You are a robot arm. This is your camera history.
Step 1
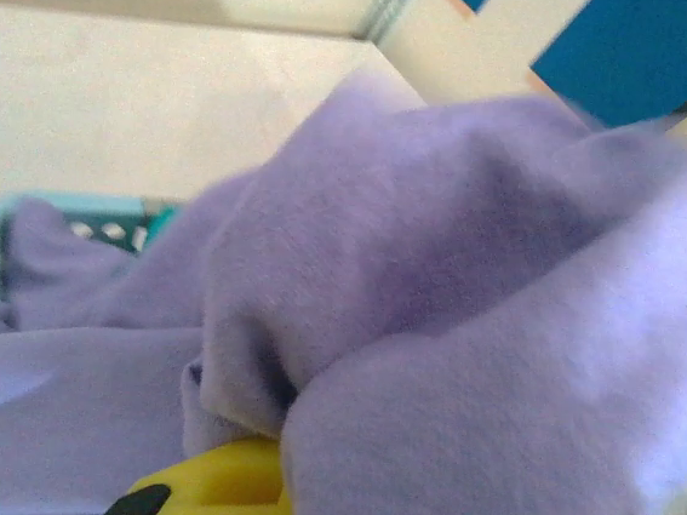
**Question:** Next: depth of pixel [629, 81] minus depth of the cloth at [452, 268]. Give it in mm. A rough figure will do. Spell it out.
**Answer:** five hundred nine millimetres

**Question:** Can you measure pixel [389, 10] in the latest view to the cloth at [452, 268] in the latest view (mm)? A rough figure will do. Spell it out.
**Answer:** seven hundred seventy millimetres

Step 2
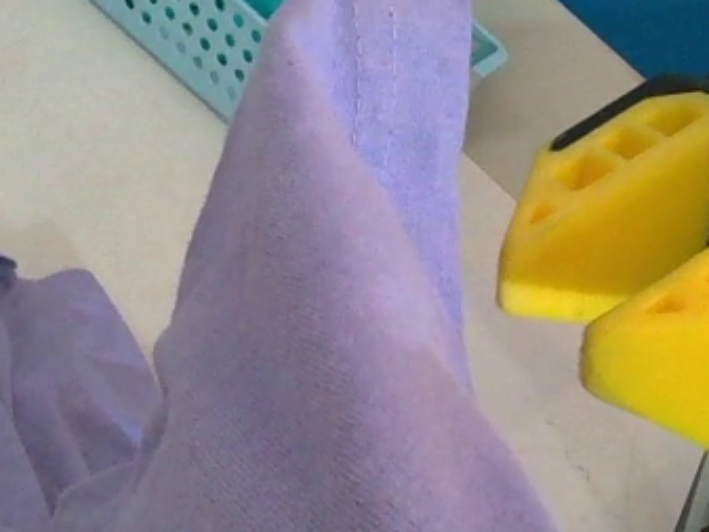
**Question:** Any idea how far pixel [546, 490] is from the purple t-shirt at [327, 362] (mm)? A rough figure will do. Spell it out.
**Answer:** four hundred thirty-six millimetres

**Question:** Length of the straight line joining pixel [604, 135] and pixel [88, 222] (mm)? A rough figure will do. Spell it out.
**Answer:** three hundred forty-five millimetres

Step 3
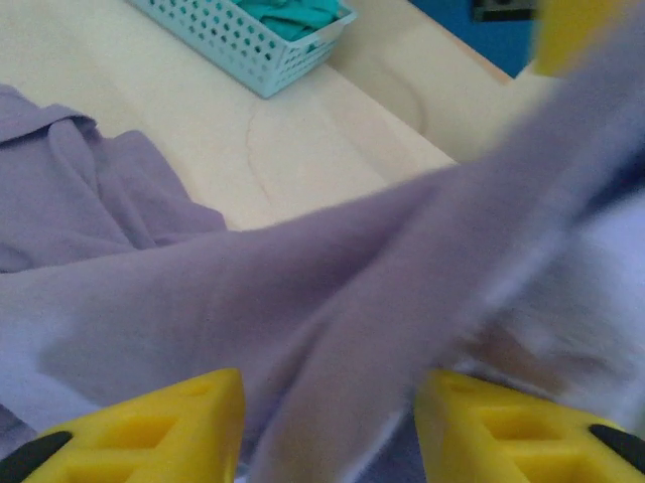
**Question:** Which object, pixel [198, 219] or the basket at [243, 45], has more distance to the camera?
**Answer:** the basket at [243, 45]

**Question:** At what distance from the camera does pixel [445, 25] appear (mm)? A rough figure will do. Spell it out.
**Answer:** five hundred sixty-seven millimetres

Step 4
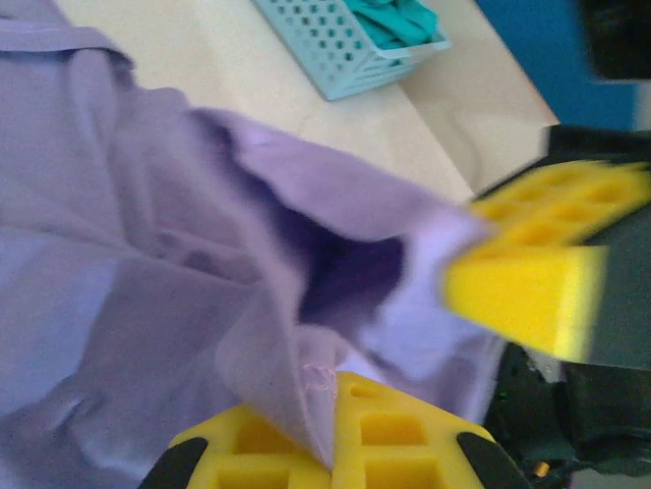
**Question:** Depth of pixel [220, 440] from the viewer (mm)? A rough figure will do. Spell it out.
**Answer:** sixty-three millimetres

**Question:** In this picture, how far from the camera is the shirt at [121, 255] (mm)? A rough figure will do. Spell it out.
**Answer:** one hundred eighty-six millimetres

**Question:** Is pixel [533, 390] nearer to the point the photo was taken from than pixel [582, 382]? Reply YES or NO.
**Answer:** NO

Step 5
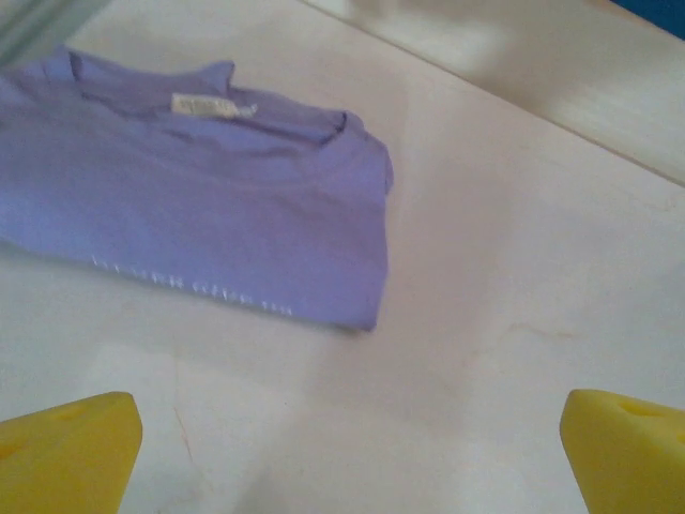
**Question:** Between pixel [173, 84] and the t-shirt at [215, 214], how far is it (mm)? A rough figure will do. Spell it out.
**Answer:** one hundred twelve millimetres

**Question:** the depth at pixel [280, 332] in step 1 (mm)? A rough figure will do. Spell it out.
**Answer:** seventy-two millimetres

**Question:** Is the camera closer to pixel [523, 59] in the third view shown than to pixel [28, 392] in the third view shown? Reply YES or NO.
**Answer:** NO

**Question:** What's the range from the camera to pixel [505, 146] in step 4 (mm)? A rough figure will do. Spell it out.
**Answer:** five hundred seventy-one millimetres

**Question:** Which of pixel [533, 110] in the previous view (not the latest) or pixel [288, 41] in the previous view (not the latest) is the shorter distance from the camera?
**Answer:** pixel [288, 41] in the previous view (not the latest)

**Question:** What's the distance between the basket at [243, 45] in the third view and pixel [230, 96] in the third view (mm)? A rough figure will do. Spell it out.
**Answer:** fifty-nine millimetres

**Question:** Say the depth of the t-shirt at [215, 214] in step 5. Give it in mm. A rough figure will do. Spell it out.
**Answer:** two hundred thirty-eight millimetres

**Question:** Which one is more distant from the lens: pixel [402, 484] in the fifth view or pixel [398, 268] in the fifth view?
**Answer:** pixel [398, 268] in the fifth view

